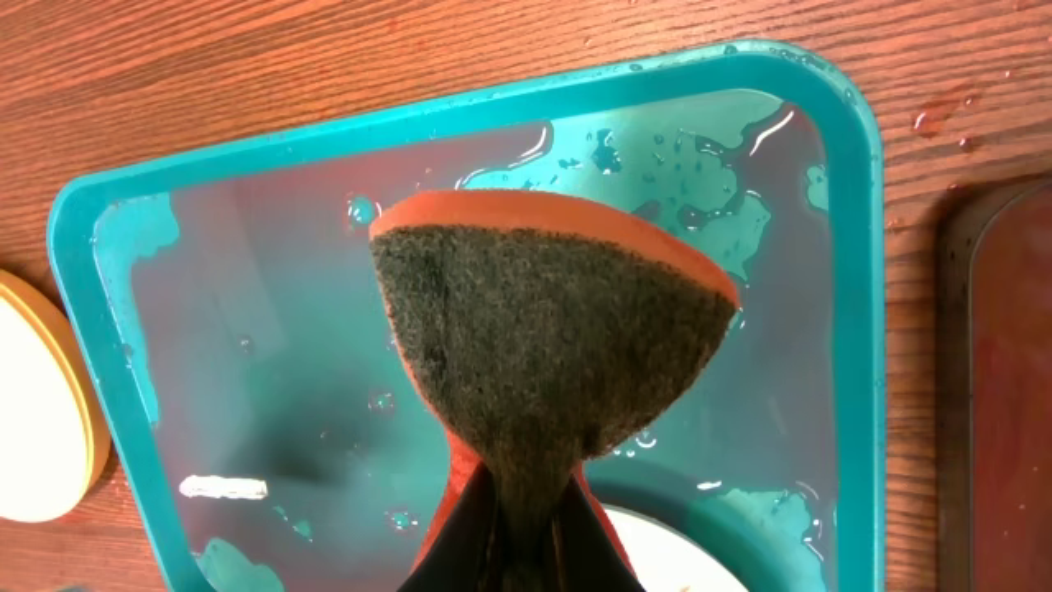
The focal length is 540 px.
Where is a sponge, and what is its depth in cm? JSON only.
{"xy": [561, 311], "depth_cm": 7.6}
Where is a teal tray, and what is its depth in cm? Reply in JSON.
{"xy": [717, 138], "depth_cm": 20.6}
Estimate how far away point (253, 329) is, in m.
0.293
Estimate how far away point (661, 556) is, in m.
0.249
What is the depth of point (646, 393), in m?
0.080
